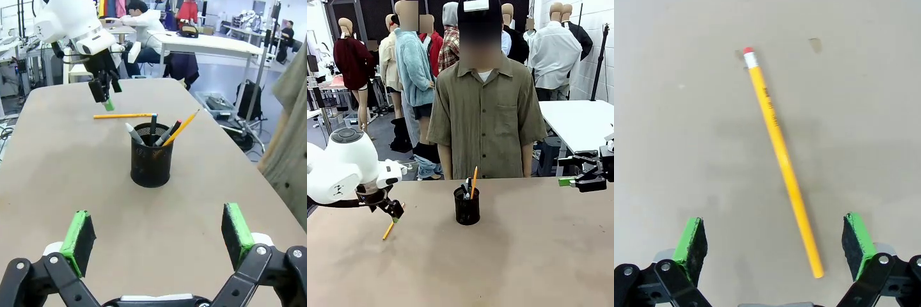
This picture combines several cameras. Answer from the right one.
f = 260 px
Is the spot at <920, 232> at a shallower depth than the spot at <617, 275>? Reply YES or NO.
NO
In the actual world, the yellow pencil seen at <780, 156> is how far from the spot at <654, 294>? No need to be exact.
12 centimetres
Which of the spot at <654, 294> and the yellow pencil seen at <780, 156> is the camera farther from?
the yellow pencil seen at <780, 156>
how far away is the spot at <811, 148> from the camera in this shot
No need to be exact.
18 centimetres
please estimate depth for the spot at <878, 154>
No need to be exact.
17 centimetres
